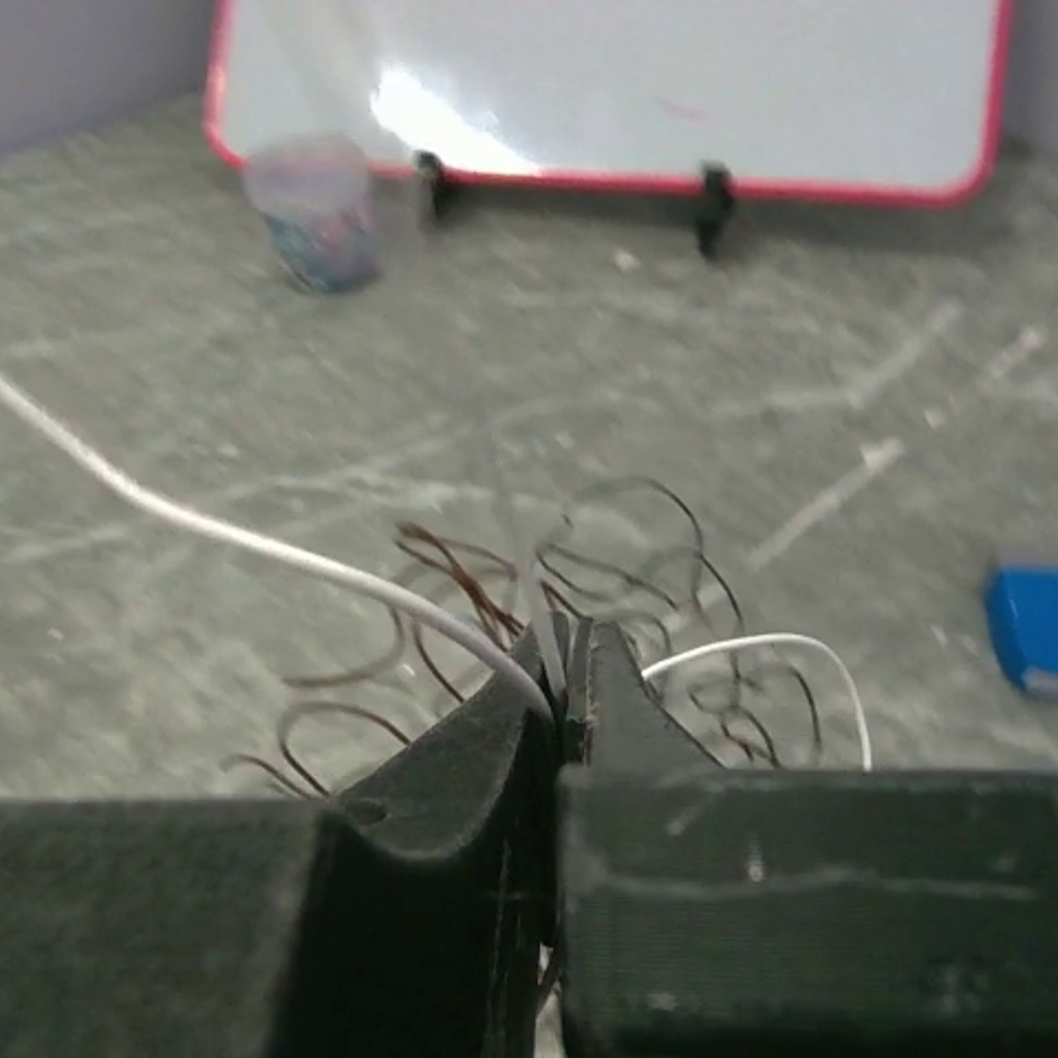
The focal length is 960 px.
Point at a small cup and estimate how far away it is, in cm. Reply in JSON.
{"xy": [307, 175], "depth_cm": 45.7}
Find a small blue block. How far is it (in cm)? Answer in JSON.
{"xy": [1054, 600], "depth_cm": 33.7}
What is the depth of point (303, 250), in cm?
46.1
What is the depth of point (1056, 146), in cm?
57.9
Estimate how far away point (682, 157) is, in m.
0.486
